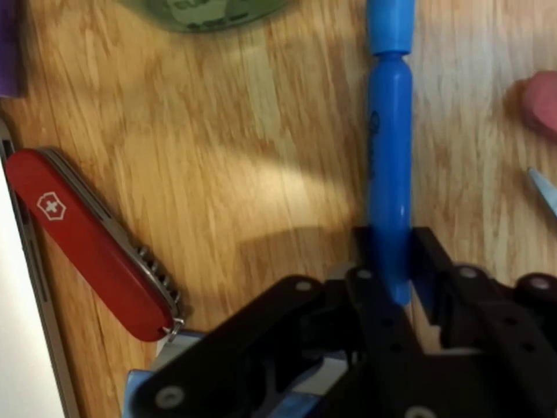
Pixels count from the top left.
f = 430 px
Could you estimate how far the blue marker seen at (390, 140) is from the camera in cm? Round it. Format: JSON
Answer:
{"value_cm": 16}
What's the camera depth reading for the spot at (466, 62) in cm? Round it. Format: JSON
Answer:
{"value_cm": 17}
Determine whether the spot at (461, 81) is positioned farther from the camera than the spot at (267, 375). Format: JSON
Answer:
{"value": true}
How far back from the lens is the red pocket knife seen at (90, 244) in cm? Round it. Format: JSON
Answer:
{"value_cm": 17}
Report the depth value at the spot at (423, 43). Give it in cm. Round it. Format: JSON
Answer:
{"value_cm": 17}
